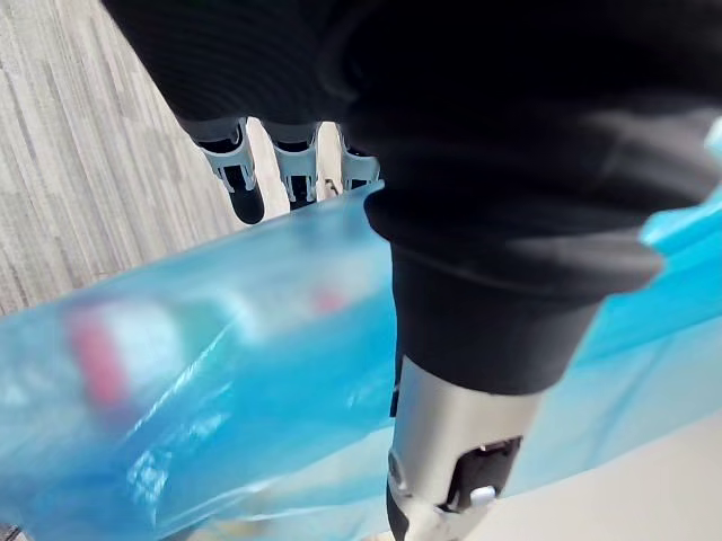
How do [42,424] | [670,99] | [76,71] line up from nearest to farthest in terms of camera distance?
1. [670,99]
2. [42,424]
3. [76,71]

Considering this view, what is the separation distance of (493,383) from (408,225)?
3.2 cm

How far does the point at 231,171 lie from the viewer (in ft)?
0.480

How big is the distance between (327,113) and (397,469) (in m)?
0.077

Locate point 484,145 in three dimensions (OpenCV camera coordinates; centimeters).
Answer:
(1.4, -1.7, 4.3)

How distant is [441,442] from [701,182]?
2.33 inches

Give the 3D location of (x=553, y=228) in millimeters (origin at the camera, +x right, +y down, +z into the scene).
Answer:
(25, -7, 46)

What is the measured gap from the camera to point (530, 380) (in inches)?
2.39

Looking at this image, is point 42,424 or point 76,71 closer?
point 42,424

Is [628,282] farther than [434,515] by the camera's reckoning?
No

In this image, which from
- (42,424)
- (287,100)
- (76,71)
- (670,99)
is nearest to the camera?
(670,99)

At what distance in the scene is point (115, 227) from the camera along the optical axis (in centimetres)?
92.3

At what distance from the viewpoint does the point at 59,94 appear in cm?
81.4

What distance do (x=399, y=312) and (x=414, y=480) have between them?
0.129 feet

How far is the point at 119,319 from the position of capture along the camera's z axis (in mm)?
96

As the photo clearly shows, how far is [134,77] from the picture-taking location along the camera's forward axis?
1.097m

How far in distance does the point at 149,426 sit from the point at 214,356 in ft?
0.084

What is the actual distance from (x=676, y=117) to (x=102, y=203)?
3.744ft

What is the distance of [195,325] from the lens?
0.099m

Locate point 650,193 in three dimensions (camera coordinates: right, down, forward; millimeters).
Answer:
(34, -11, 41)

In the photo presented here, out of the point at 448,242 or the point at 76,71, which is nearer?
the point at 448,242

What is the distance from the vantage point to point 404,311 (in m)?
0.064

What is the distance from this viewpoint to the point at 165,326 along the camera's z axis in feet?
0.320
